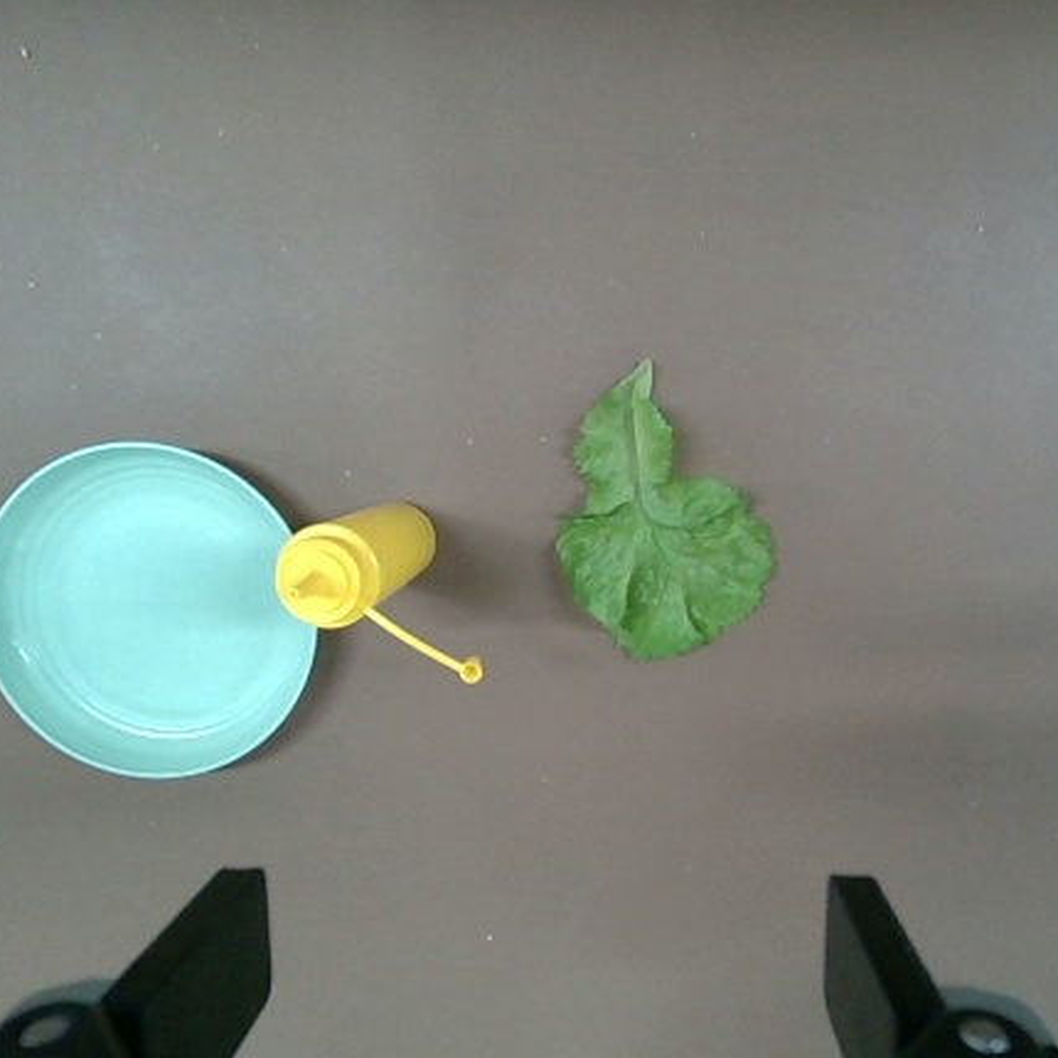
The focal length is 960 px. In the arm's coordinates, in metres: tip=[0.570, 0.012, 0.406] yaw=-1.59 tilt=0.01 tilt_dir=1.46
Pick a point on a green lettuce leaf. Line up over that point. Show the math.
Green lettuce leaf: pixel (670, 559)
Spot straight below the gripper: (598, 576)
Offset right in the picture ≈ 0.043 m
Offset up in the picture ≈ 0.008 m
Picture right, in the arm's axes = (cos(yaw), sin(yaw)) = (cos(-1.59), sin(-1.59)) = (-0.019, -1.000)
Picture up, in the arm's axes = (-sin(yaw), cos(yaw)) = (1.000, -0.019)
Move = offset right × picture right + offset up × picture up = 0.043 × (-0.019, -1.000) + 0.008 × (1.000, -0.019) = (0.007, -0.043) m
Goal = tip + move = (0.570, 0.012) + (0.007, -0.043) = (0.577, -0.031) m
Length of the move = √(0.007² + (-0.043)²) = 0.044 m
Already lined up (within 0.02 m)? 0.044 ≥ 0.02, so no
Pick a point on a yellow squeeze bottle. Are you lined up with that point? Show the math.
Yellow squeeze bottle: pixel (353, 559)
Spot straight below the gripper: (598, 576)
Offset right in the picture ≈ -0.104 m
Offset up in the picture ≈ 0.028 m
Picture right, in the arm's axes = (cos(yaw), sin(yaw)) = (cos(-1.59), sin(-1.59)) = (-0.019, -1.000)
Picture up, in the arm's axes = (-sin(yaw), cos(yaw)) = (1.000, -0.019)
Move = offset right × picture right + offset up × picture up = -0.104 × (-0.019, -1.000) + 0.028 × (1.000, -0.019) = (0.030, 0.103) m
Goal = tip + move = (0.570, 0.012) + (0.030, 0.103) = (0.600, 0.115) m
Length of the move = √(0.030² + 0.103²) = 0.107 m
Lined up (within 0.02 m)? 0.107 ≥ 0.02, so no
